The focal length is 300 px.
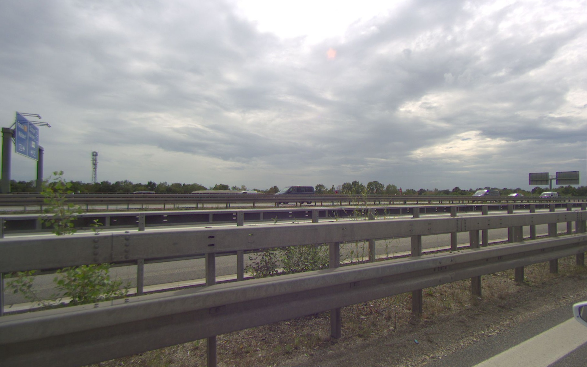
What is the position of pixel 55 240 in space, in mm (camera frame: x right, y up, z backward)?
(-5995, -1316, -7498)

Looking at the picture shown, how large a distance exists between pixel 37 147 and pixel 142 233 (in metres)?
46.4

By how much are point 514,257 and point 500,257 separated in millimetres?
396

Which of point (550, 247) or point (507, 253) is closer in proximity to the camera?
point (507, 253)

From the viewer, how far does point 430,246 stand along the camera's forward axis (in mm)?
7298

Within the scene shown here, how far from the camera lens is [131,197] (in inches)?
700

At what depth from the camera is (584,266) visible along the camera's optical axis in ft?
19.5

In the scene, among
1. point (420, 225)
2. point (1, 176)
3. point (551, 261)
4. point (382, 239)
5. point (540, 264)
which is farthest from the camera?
point (1, 176)

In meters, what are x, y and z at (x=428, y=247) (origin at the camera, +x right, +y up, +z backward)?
(3.25, -1.46, -7.36)

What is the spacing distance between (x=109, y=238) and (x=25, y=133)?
38109 millimetres

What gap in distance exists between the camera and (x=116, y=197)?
17.4 m

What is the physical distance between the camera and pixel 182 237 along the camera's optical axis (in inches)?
319

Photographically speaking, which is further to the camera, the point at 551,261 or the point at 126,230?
the point at 551,261

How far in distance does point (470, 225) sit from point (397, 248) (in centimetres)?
346

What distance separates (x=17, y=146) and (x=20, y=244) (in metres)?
34.4

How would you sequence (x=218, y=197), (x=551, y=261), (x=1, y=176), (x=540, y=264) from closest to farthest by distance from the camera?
1. (x=551, y=261)
2. (x=540, y=264)
3. (x=218, y=197)
4. (x=1, y=176)

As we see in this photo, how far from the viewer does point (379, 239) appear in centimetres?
393

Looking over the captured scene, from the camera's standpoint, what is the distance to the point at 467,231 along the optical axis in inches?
177

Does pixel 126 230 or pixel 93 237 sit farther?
pixel 93 237

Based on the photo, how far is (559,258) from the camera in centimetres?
664

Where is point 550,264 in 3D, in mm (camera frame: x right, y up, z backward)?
(4904, -1454, -5789)

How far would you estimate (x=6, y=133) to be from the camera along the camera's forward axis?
97.2 ft

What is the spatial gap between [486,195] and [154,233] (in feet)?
130
